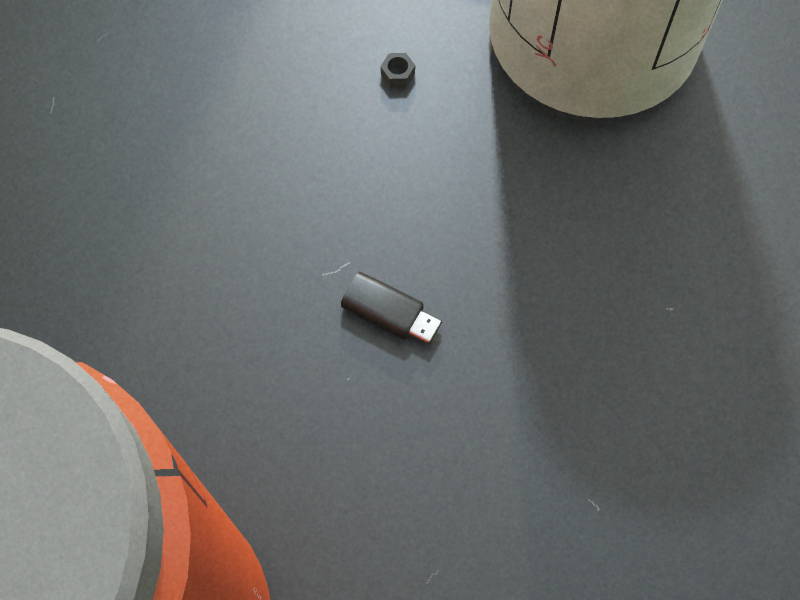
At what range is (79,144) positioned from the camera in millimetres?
345

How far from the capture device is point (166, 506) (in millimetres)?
177

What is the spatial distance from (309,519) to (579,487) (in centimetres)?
7.5

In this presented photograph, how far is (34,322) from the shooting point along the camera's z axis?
12.70 inches

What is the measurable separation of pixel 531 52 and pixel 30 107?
159 millimetres

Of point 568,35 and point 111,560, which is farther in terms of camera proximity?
point 568,35

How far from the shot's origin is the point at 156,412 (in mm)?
312

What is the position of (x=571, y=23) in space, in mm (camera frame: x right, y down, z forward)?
(47, -76, 302)

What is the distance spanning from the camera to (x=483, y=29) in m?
0.361

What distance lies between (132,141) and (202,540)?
0.615ft

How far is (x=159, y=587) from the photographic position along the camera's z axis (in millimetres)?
172

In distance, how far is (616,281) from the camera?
327mm

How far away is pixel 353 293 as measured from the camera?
318 millimetres

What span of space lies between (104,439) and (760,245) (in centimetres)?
22.9

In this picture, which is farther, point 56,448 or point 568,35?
point 568,35

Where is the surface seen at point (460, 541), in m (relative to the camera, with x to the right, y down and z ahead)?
(0.016, 0.066, 0.298)

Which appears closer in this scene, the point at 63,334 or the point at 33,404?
the point at 33,404

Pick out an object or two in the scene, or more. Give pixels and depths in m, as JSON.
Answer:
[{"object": "plug", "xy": [389, 309], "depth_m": 0.315}]
